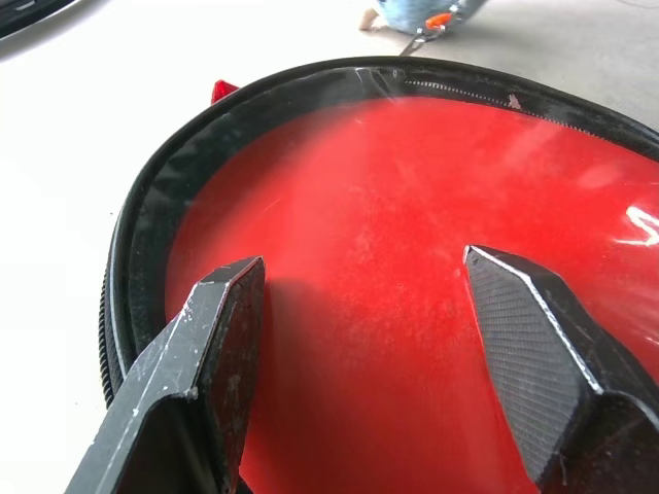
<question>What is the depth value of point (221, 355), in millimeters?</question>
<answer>About 64 millimeters</answer>
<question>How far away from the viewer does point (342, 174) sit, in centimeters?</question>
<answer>About 14.2 centimeters</answer>
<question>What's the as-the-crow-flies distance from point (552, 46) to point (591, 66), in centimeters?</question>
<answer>About 2.1 centimeters</answer>
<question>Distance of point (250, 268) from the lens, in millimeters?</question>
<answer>About 94 millimeters</answer>
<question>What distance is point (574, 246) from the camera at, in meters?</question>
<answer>About 0.129 meters</answer>
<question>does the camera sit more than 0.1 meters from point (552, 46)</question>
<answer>Yes</answer>
